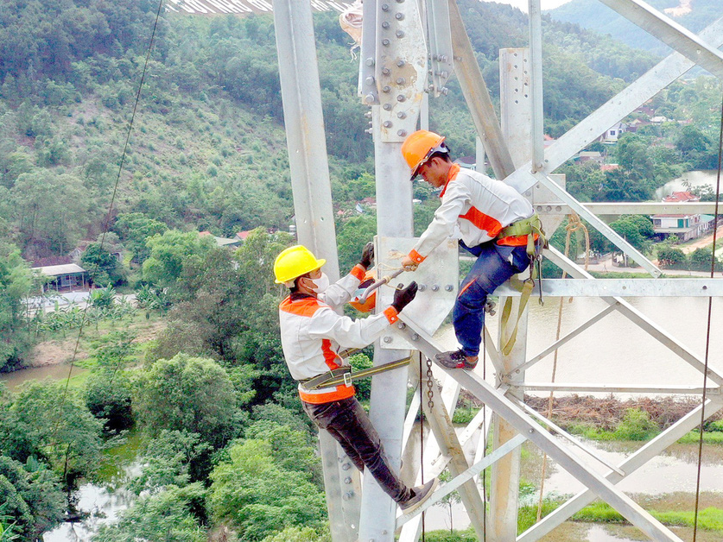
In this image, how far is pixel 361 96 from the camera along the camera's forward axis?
4.62 meters

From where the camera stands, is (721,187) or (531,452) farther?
(721,187)

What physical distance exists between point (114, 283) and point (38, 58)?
2551 centimetres

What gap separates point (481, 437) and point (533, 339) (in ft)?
78.8

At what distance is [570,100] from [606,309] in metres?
56.9

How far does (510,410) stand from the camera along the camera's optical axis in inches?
188

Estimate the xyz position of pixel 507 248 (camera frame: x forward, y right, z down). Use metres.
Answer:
(4.81, 0.84, -0.13)

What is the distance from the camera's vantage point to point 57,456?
75.0 feet

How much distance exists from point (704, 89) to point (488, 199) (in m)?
73.2

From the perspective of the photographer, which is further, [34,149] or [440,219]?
[34,149]

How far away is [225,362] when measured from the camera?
28.8 m

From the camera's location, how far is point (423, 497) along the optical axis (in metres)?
5.24

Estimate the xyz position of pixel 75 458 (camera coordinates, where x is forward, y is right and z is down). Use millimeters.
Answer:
(23062, -7700, 5066)

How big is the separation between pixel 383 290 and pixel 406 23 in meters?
1.46

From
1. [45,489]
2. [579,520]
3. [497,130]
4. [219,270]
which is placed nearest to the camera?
[497,130]

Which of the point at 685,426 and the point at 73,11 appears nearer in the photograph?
the point at 685,426

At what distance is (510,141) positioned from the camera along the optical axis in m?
6.98

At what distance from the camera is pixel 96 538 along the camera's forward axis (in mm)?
18392

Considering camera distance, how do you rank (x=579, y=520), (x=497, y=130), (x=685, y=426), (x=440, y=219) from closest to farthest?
(x=440, y=219)
(x=497, y=130)
(x=685, y=426)
(x=579, y=520)

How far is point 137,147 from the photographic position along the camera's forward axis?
55063mm

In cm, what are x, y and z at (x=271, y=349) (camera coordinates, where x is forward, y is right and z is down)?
(2844, -301, 265)

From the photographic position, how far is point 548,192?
7258 millimetres

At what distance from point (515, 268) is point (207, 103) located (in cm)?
6053
